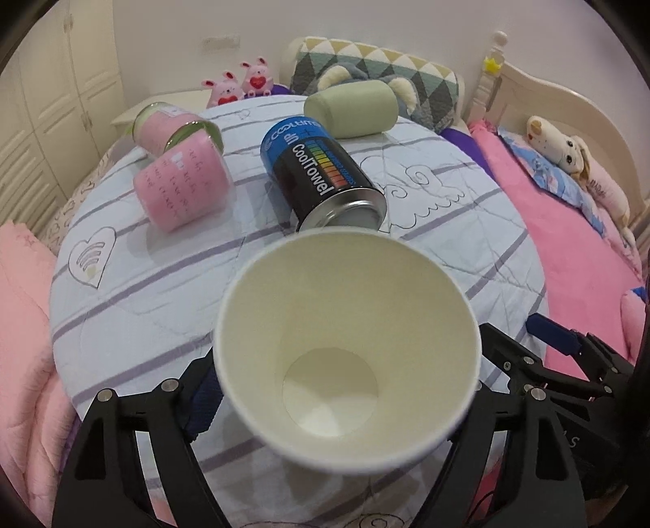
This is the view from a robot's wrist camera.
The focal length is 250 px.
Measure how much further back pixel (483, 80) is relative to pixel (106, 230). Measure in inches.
20.0 inches
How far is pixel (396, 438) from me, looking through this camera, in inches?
2.4 inches
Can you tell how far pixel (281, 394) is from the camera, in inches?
4.7 inches
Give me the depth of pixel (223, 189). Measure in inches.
6.7 inches
